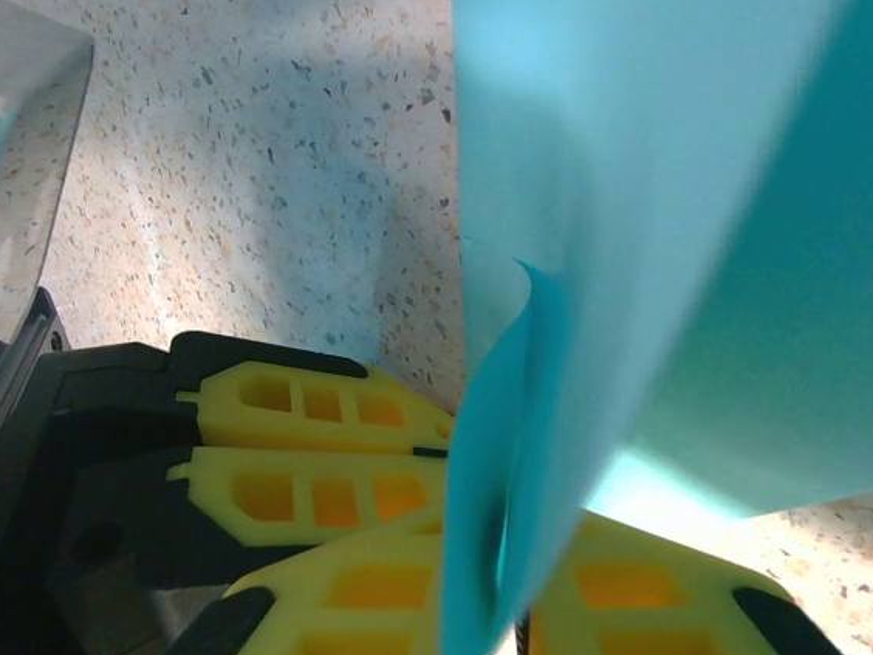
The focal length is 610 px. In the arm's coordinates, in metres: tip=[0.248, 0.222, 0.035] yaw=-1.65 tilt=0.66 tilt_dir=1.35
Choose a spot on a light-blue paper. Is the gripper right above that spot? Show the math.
Light-blue paper: pixel (723, 118)
Going straight down, the gripper lands at: (575, 452)
Gap right in the image ≈ 0.019 m
Gap up in the image ≈ 0.060 m
Image right, in the arm's axes = (cos(yaw), sin(yaw)) = (cos(-1.65), sin(-1.65)) = (-0.079, -0.997)
Image up, in the arm's axes = (-sin(yaw), cos(yaw)) = (0.997, -0.079)
Move = gap right * image right + gap up * image up = 0.019 * (-0.079, -0.997) + 0.060 * (0.997, -0.079) = (0.058, -0.024) m
New position = tip + move = (0.248, 0.222) + (0.058, -0.024) = (0.306, 0.198) m
Distance to move = sqrt(0.058^2 + (-0.024)^2) = 0.063 m
Lined up (within 0.02 m)? 0.063 >= 0.02, so no
